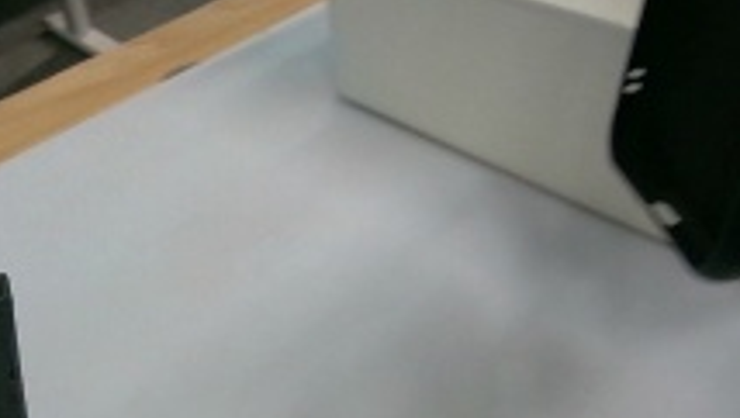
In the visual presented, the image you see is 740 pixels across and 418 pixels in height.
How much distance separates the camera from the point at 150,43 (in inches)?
21.52

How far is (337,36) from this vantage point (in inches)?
16.23

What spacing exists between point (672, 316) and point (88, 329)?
9.55 inches

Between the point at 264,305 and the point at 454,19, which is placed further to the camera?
the point at 454,19

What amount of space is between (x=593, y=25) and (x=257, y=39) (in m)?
0.254

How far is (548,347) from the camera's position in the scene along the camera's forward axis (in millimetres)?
300

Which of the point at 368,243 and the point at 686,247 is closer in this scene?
the point at 686,247

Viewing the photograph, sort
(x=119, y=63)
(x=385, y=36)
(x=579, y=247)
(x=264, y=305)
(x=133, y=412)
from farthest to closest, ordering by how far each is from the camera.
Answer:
(x=119, y=63)
(x=385, y=36)
(x=579, y=247)
(x=264, y=305)
(x=133, y=412)

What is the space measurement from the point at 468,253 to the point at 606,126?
8.0 cm

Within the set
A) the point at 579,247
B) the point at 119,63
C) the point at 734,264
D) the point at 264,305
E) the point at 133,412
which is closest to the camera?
the point at 734,264

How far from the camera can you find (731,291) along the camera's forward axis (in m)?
0.324

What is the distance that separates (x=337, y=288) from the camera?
1.068 ft

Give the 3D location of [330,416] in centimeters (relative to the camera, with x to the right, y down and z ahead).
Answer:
(-1.5, 7.7, 27.3)

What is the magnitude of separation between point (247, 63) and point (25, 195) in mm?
165

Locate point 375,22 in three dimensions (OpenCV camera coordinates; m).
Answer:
(0.002, -0.093, 0.388)

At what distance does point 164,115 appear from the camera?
0.434 m

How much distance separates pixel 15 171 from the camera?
0.393 m

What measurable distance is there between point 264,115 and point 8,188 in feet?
0.469

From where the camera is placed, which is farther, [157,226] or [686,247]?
[157,226]

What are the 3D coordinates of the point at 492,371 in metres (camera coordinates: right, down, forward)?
(0.047, 0.063, 0.290)

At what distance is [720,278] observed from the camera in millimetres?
162

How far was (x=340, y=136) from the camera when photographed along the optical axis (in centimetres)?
41.6

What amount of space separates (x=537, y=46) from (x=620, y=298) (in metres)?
0.113
